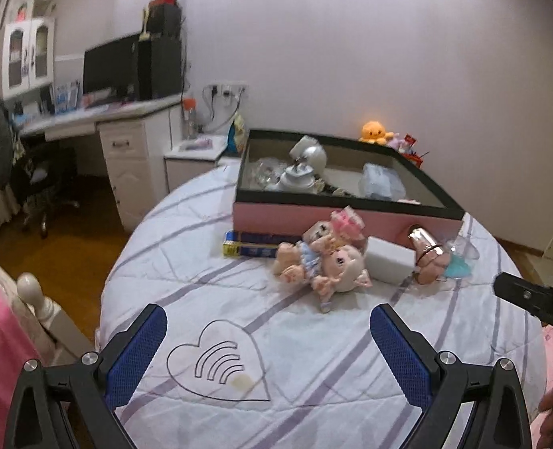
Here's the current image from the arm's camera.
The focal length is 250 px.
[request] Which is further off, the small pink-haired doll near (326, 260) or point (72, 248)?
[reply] point (72, 248)
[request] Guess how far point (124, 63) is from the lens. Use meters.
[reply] roughly 1.058 meters
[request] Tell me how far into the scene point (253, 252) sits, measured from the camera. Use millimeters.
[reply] roughly 229 millimeters
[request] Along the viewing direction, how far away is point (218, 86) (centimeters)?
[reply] roughly 129.0 centimeters
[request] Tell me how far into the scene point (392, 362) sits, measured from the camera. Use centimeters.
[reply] roughly 8.0 centimeters
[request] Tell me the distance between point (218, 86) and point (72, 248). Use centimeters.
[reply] roughly 133.1 centimeters
